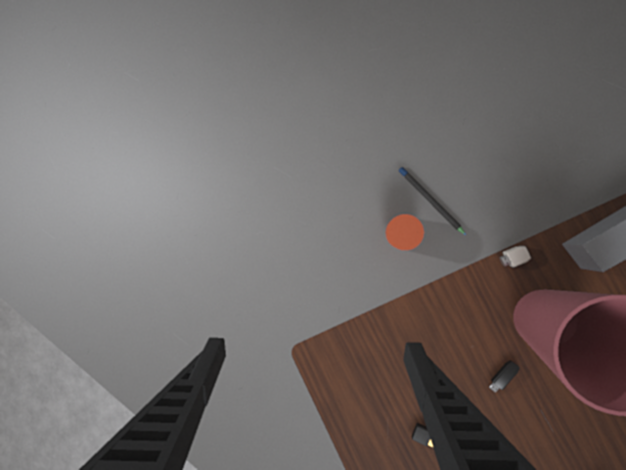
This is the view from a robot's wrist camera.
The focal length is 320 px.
Straight-line distance, the cup at (580, 342) to the cylinder at (404, 232): 21.0 cm.
Straight-line distance, the surface at (291, 375) to the pen at (431, 200): 27.5 cm.
Straight-line distance, the plug at (514, 257) to the surface at (20, 155): 70.0 cm.
Straight-line distance, the surface at (102, 250) to the block at (601, 244): 60.3 cm.
Straight-line distance, the surface at (312, 223) to the surface at (224, 366): 22.3 cm.
Straight-line distance, the surface at (580, 395) to the surface at (66, 199): 64.2 cm.
The plug at (514, 257) appears at a camera distance of 34.5 cm.
